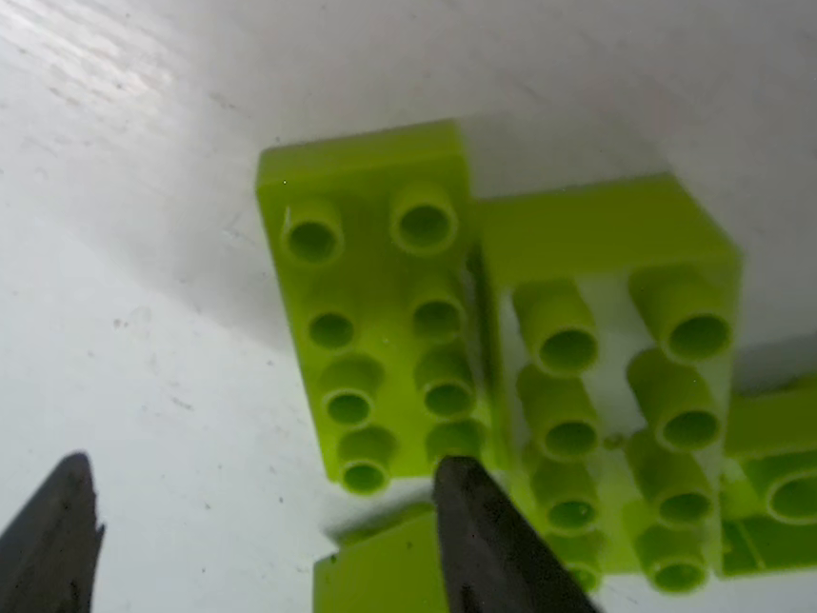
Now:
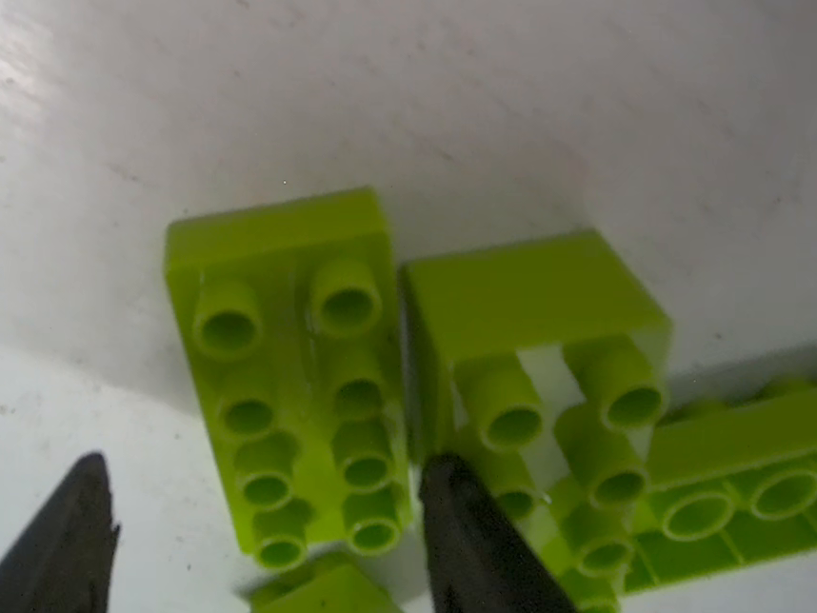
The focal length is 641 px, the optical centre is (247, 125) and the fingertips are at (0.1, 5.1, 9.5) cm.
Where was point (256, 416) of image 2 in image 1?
[339, 332]
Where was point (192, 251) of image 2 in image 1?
[281, 172]
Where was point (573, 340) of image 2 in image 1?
[636, 269]
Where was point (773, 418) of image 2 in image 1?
out of view
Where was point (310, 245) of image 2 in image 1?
[390, 166]
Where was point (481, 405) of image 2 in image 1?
[535, 327]
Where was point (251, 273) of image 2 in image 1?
[334, 190]
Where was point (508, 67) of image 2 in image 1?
out of view
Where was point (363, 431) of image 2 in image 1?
[442, 357]
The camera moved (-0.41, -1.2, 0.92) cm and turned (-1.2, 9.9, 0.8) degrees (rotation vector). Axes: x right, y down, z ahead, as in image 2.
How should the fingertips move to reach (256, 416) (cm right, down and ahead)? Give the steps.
Same point in image 1: (339, 332)
Lens distortion: small
With the camera's turn undone = (339, 332) rotated by (1.2, -9.9, -0.8) degrees = (230, 315)
Parallax in y = 315 − 416 = -101 px
Pixels from centre = 315 − 125 = 190 px
Depth = (focal length × move down − pixels from centre × move ahead) ÷ parallax = (641 × (-1.2) − 190 × 0.92) ÷ (-101) = (-769.2 − 174.8) ÷ (-101) = -944 ÷ (-101) = 9.3 cm
Right of the camera ≈ 0.1 cm
Down from the camera ≈ 4.0 cm
Offset = (right, down, depth) − fingertips = (0.1, 4.0, 9.3) − (0.1, 5.1, 9.5) = (0.0, -1.1, -0.2) cm
Between the fingers? maybe
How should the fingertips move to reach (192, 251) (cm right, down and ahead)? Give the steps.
Same point in image 1: (281, 172)
Lens distortion: small
With the camera's turn undone = (281, 172) rotated by (1.2, -9.9, -0.8) degrees = (170, 159)
Parallax in y = 159 − 251 = -92 px
Pixels from centre = 159 − 125 = 34 px
Depth = (focal length × move down − pixels from centre × move ahead) ÷ parallax = (641 × (-1.2) − 34 × 0.92) ÷ (-92) = (-769.2 − 31.28) ÷ (-92) = -800.48 ÷ (-92) = 8.7 cm
Right of the camera = (x − centre x) × depth ÷ focal length = (192 − 247) × 8.7 ÷ 641 = -0.7 cm
Down from the camera = (y − centre y) × depth ÷ focal length = (251 − 125) × 8.7 ÷ 641 = 1.7 cm
Offset = (right, down, depth) − fingertips = (-0.7, 1.7, 8.7) − (0.1, 5.1, 9.5) = (-0.8, -3.4, -0.8) cm
Between the fingers? no
